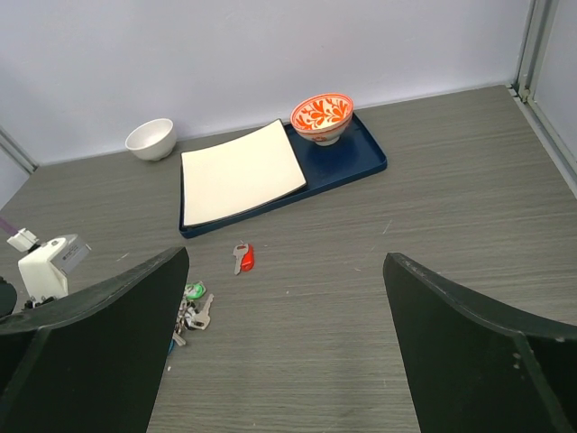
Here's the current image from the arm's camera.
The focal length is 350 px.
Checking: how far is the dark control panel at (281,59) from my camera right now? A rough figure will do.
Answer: I don't see any dark control panel in this image.
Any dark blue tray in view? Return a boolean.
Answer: true
